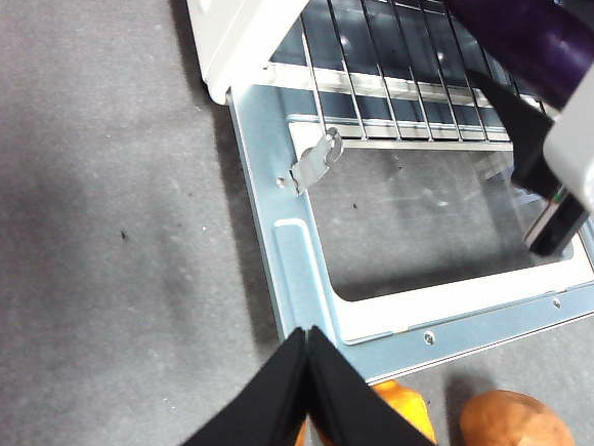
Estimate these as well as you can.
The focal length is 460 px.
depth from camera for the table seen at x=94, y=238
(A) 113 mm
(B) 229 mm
(B) 229 mm
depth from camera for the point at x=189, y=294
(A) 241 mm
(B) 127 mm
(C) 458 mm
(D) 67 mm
(A) 241 mm
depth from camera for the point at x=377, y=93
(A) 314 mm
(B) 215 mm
(A) 314 mm
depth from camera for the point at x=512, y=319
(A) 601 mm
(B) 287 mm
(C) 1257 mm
(B) 287 mm
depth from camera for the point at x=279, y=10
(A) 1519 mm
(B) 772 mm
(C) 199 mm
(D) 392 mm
(C) 199 mm
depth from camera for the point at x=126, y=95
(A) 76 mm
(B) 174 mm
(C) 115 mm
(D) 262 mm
(D) 262 mm
